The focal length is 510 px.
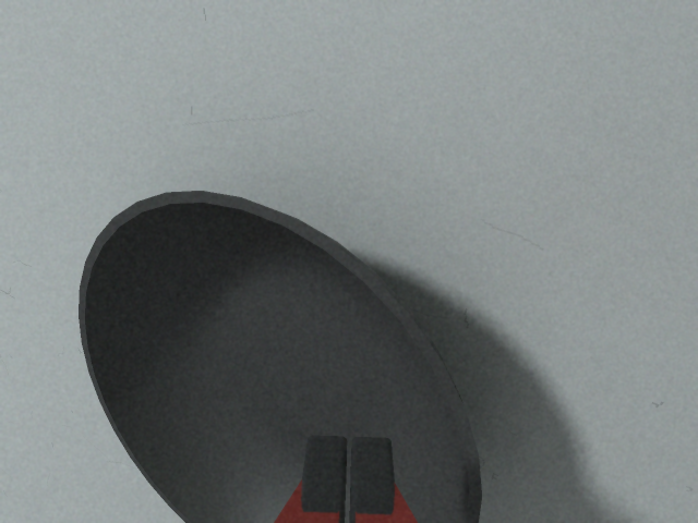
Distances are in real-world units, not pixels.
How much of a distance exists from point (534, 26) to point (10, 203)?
0.712ft

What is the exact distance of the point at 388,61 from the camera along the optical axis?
0.122m

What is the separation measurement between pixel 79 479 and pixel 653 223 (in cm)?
31.2

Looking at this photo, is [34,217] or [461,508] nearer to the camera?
[461,508]

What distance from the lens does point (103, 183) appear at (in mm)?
186

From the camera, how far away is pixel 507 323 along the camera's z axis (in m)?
0.132

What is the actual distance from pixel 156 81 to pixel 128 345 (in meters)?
0.090

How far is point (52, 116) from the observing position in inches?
7.31

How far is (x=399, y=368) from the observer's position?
14.7 centimetres

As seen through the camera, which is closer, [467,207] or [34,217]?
[467,207]

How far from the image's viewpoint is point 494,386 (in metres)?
0.141

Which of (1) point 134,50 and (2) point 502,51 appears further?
(1) point 134,50

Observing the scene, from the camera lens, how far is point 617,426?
12.9cm

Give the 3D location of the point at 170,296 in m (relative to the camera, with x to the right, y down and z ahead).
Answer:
(-0.061, 0.012, 0.174)

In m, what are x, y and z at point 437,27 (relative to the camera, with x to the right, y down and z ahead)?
(0.020, -0.052, 0.114)

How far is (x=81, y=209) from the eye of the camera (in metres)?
0.198
